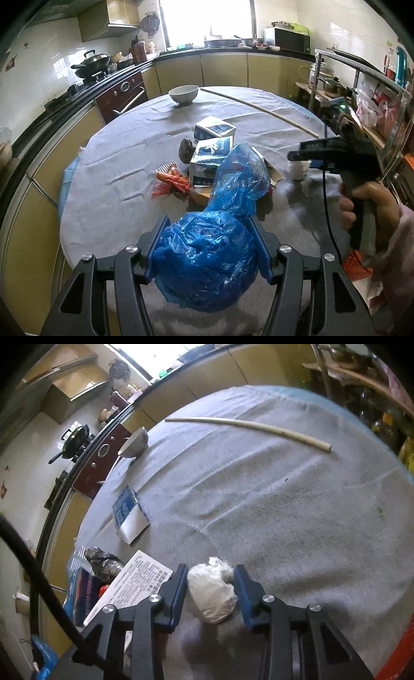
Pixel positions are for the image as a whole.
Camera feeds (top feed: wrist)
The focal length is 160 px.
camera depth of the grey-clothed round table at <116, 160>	0.377 m
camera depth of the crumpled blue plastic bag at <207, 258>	0.075 m
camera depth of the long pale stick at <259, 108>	0.486 m
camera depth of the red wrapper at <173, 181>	0.277 m
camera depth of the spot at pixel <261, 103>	0.523 m
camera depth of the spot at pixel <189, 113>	0.501 m
